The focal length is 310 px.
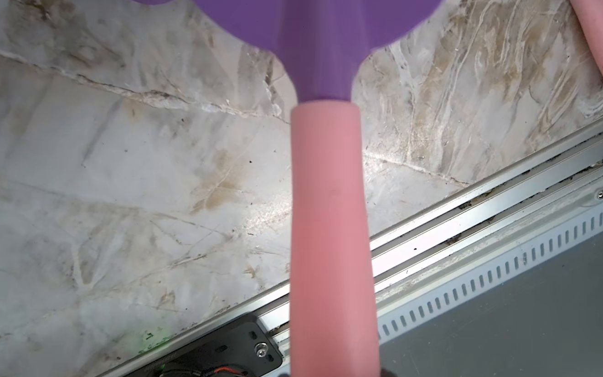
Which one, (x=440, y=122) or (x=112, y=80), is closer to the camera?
(x=112, y=80)

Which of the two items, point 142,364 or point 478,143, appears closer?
point 478,143

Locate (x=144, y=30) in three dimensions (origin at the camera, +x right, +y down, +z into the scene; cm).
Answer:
(-10.0, -9.5, 22.4)

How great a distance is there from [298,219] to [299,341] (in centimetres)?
2.7

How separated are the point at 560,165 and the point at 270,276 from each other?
1.017 feet

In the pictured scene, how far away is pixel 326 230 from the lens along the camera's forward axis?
7.0cm

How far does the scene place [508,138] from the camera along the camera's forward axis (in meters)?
0.270

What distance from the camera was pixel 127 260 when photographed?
27.4 centimetres

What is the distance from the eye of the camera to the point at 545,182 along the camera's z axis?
0.291 meters

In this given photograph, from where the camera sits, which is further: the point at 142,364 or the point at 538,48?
the point at 142,364

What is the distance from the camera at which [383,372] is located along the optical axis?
83mm

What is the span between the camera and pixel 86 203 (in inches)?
10.08

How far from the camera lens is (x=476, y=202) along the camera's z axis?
29.6cm

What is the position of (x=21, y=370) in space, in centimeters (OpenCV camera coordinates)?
(-25.0, 15.5, 29.8)

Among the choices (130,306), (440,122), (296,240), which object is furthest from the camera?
(130,306)

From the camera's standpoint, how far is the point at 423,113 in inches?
10.09

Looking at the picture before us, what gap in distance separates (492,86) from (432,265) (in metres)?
0.170

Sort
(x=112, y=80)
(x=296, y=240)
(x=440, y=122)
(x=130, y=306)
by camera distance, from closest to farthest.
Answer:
(x=296, y=240) → (x=112, y=80) → (x=440, y=122) → (x=130, y=306)

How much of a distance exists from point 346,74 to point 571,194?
35.5cm

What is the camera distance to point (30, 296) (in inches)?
10.88

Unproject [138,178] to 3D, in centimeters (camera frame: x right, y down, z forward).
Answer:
(-12.1, -0.5, 25.4)

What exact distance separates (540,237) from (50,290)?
474mm

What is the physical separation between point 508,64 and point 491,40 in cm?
2.6
